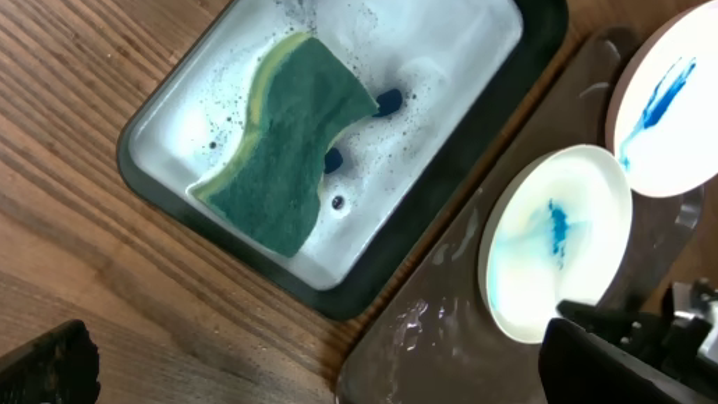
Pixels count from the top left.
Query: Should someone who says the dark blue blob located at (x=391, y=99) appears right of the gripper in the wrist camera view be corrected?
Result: no
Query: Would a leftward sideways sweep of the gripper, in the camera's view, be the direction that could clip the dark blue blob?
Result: no
